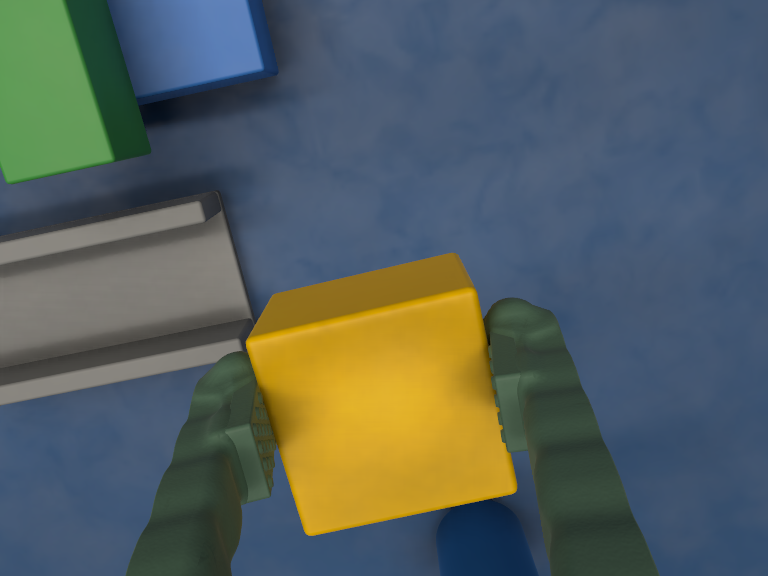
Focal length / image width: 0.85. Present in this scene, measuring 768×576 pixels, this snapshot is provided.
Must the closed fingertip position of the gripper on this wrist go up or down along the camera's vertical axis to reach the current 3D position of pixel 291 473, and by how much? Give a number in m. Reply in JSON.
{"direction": "down", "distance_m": 0.024}

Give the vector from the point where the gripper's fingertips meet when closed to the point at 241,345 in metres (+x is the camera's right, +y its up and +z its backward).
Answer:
(-0.078, -0.010, -0.193)

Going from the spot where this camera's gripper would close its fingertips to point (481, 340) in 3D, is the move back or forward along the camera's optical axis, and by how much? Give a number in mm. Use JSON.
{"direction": "back", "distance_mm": 18}

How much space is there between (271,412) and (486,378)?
0.052 meters

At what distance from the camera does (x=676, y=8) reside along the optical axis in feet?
1.184

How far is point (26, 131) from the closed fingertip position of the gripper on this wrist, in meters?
0.205

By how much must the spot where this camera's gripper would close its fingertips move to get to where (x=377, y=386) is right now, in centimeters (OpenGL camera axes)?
(0.0, -0.1, 1.6)

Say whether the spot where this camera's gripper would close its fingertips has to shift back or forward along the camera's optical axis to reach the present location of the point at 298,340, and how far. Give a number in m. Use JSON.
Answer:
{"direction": "back", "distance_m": 0.019}

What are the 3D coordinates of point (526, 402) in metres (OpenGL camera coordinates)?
(0.027, -0.022, -0.126)

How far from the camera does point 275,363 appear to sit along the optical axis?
6.10 inches

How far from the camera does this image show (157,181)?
1.261ft

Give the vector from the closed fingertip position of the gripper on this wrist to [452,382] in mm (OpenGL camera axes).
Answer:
(17, 0, 16)

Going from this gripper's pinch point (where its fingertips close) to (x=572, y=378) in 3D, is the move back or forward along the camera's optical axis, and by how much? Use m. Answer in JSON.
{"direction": "back", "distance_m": 0.042}

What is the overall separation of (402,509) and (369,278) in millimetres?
61

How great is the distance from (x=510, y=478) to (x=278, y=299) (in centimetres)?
7.8

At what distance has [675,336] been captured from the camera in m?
0.413

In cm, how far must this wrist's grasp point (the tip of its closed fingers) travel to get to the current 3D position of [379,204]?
22.9

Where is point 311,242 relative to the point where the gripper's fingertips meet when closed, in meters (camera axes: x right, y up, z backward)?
(-0.043, 0.050, -0.223)

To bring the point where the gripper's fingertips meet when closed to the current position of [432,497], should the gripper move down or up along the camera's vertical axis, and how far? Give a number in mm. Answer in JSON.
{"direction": "down", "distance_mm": 30}

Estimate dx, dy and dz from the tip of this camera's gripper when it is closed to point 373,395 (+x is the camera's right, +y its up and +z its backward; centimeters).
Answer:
(-0.1, -0.4, 1.5)
